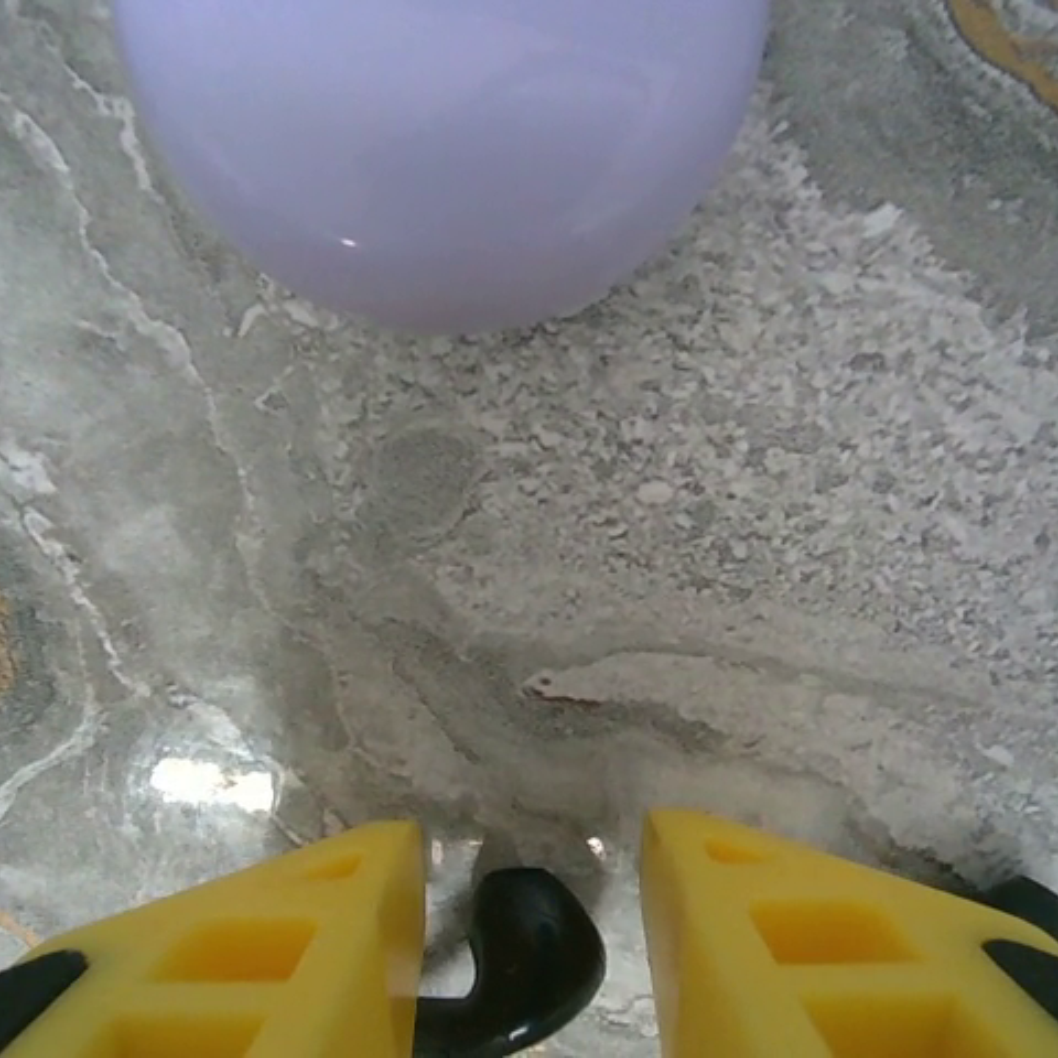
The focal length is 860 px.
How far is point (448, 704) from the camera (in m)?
0.092
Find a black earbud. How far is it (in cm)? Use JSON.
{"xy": [516, 962], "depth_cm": 9.0}
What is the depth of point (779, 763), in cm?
9.4
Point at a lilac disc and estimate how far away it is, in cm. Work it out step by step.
Pixel: (444, 133)
Edge pixels: (166, 166), (719, 166)
Size in pixels = 719 - 166 = 553 px
True size ≈ 4.2 cm
Depth = focal length · true size / size in pixels = 860 · 4.2 / 553 = 6.5 cm
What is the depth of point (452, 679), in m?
0.092
